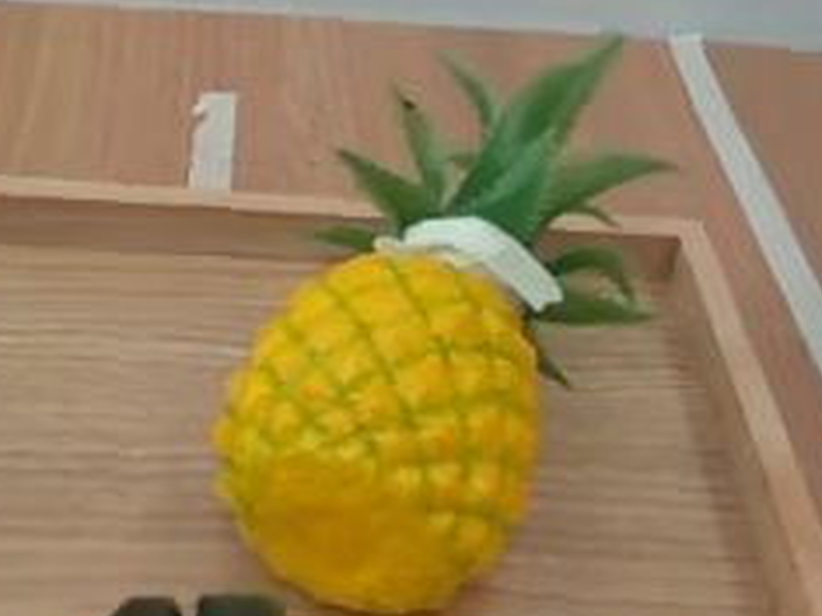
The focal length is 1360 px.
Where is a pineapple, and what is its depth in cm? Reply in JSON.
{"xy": [379, 428], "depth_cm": 22.8}
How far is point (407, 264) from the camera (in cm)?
25.9
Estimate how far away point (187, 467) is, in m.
0.287
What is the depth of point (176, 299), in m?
0.331
